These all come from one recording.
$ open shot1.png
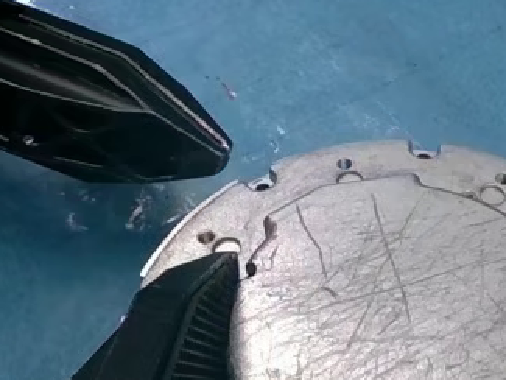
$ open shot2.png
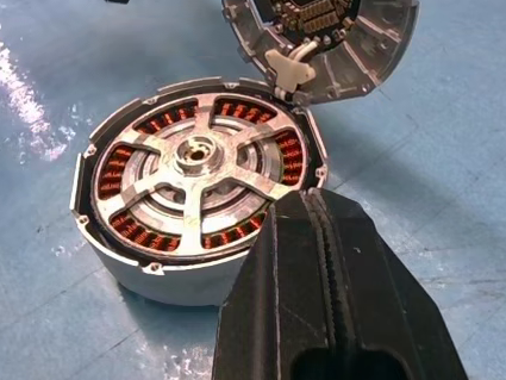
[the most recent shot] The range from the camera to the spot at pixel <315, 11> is 16.6 cm.
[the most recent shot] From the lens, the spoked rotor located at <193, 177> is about 17.5 cm away.
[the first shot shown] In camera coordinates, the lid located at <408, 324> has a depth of 8.9 cm.
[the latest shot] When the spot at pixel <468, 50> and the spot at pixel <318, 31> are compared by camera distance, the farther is the spot at pixel <468, 50>.
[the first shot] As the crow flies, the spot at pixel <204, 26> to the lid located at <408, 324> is 15.4 cm.
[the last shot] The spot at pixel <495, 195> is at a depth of 19.2 cm.
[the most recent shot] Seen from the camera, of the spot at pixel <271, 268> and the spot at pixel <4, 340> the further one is the spot at pixel <4, 340>.
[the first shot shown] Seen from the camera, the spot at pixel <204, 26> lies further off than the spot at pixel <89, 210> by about 4.7 cm.
